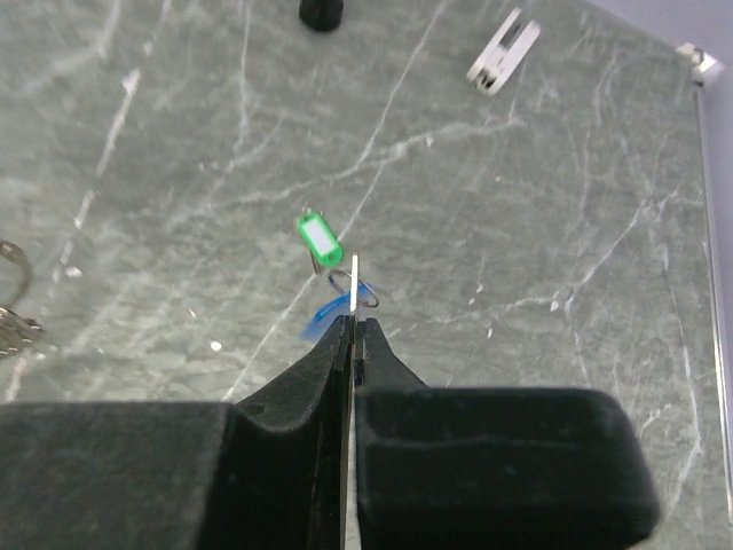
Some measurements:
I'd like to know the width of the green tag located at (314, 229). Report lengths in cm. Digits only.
2.4

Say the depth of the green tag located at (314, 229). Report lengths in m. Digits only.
0.371

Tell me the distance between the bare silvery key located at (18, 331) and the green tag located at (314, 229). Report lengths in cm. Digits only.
21.6

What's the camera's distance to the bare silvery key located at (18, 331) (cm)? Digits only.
29.9

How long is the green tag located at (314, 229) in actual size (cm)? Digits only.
4.9

